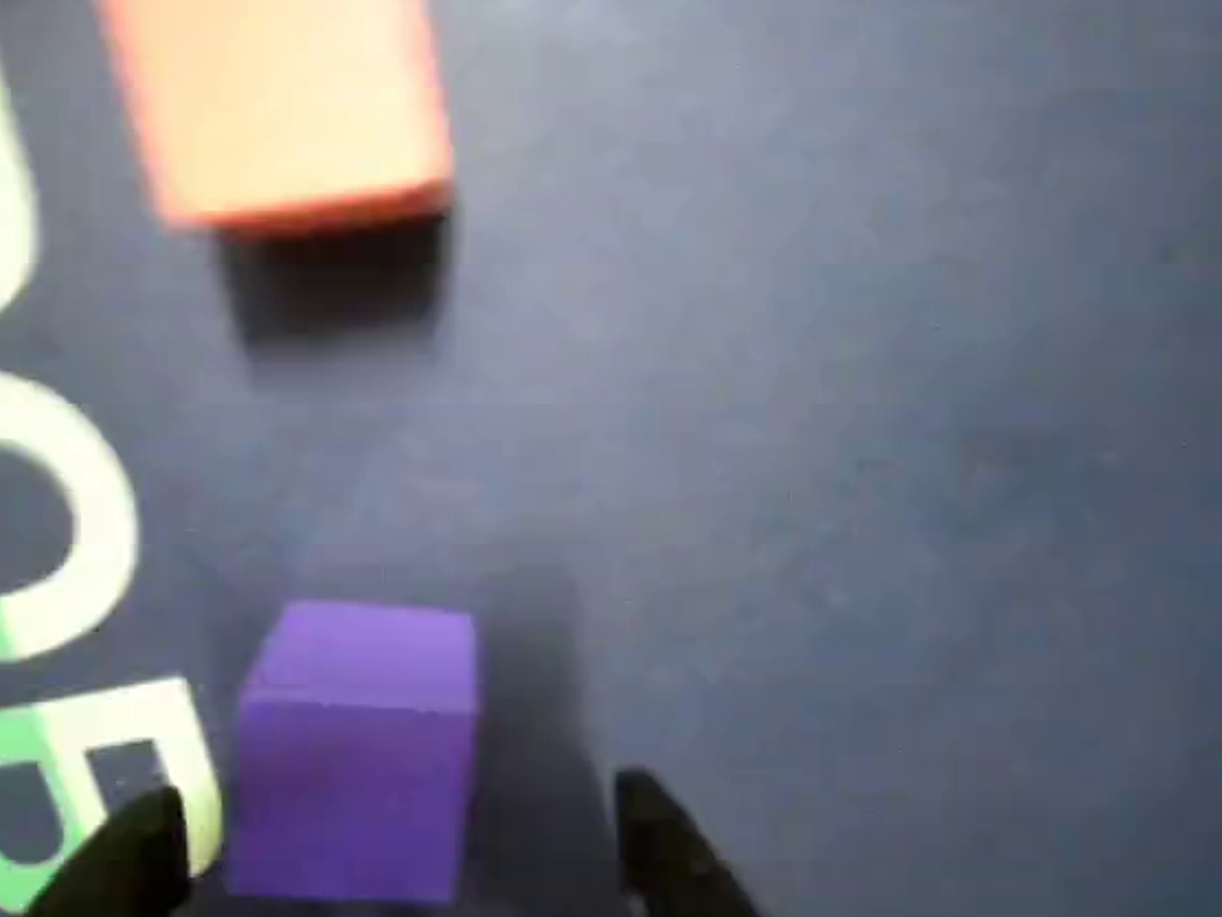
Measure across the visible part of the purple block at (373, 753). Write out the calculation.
True size ≈ 2.6 cm
Edge pixels: (235, 744), (471, 761)
Size in pixels = √((471 - 235)² + (761 - 744)²) = 237 px
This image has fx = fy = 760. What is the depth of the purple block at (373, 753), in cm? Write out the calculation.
Distance = focal length · true size / size in pixels = 760 · 2.6 / 237 = 8.3 cm
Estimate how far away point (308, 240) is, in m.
0.10
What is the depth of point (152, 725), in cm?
11.3
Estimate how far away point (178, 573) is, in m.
0.11
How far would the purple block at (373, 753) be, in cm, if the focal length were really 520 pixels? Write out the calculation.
Distance = focal length · true size / size in pixels = 520 · 2.6 / 237 = 5.7 cm
